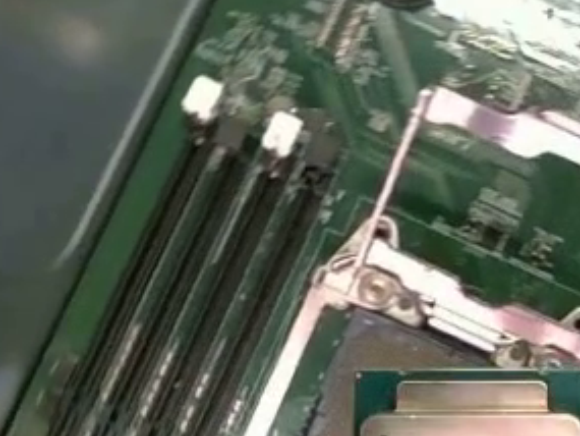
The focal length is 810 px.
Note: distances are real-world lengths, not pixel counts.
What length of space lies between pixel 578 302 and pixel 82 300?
122 millimetres

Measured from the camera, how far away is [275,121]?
7.36 inches

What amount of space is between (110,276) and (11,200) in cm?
4.7

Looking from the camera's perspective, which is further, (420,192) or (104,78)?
(420,192)

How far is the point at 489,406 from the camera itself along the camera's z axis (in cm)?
15.0

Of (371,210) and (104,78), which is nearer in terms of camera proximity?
(104,78)

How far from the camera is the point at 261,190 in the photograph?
201 millimetres

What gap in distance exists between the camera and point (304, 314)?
20.1 centimetres

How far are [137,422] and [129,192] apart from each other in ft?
0.183

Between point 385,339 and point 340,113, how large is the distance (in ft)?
0.187

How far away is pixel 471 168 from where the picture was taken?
198mm

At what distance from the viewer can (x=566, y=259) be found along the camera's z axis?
194 millimetres

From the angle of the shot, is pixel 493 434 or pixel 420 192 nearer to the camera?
pixel 493 434

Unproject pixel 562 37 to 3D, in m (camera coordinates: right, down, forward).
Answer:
(0.069, -0.046, 0.195)

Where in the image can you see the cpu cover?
(532, 131)

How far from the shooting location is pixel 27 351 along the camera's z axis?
0.209 m

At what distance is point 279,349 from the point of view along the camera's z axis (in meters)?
0.203

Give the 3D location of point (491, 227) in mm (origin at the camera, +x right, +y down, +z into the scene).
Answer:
(50, 2, 197)
